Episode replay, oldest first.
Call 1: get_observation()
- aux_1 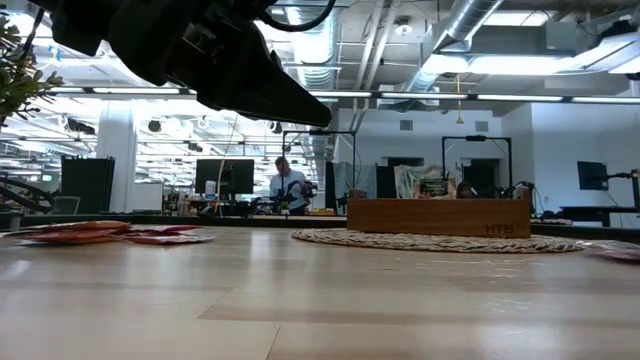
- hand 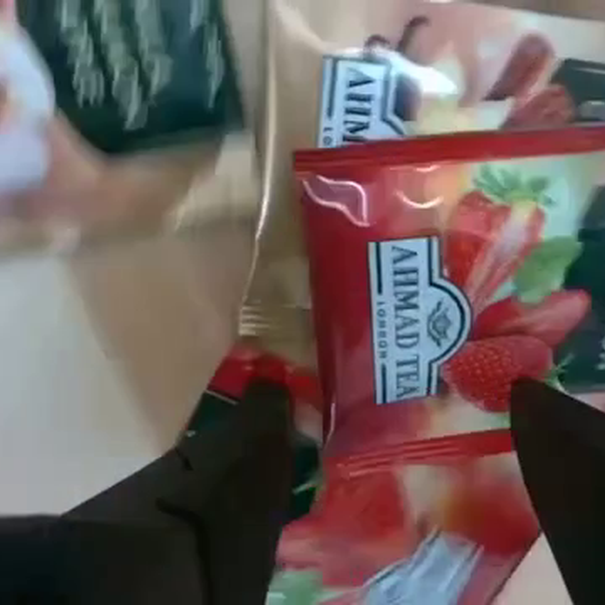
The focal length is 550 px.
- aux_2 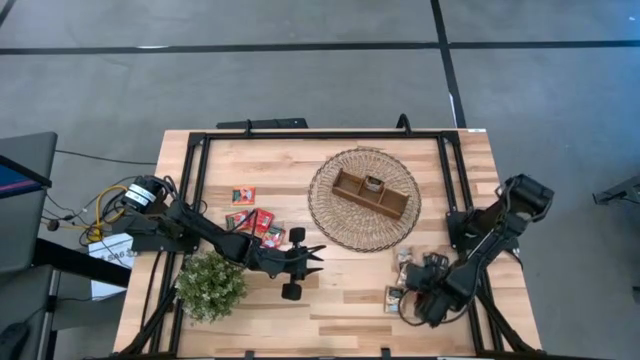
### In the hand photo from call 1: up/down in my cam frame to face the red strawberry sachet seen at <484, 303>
Up

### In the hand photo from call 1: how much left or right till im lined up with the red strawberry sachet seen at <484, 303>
Right: 1.3 cm

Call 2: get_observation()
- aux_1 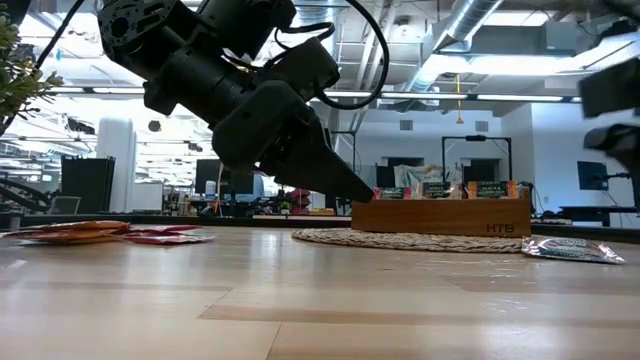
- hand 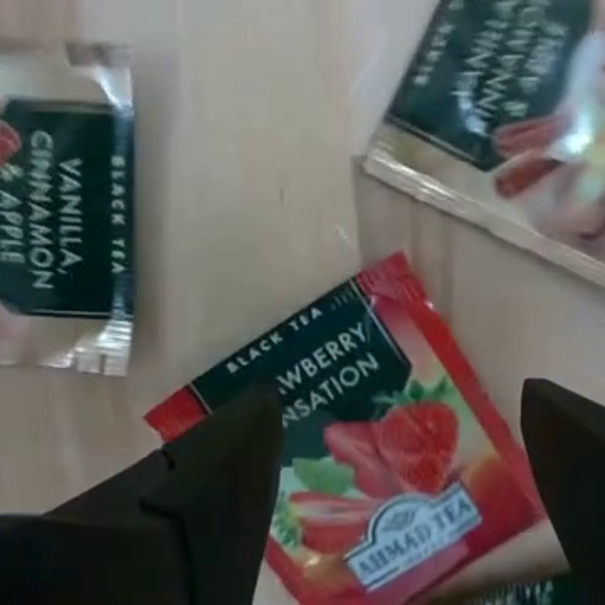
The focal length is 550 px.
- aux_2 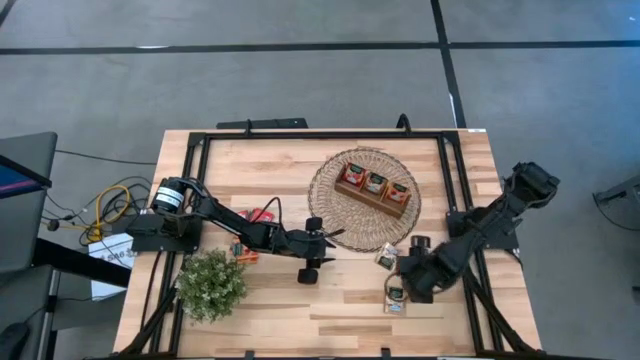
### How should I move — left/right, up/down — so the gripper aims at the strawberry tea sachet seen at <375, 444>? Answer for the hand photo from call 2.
Left: 0.5 cm, down: 1.8 cm

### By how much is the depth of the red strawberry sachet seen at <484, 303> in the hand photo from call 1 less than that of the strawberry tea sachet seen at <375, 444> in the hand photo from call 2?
2.8 cm

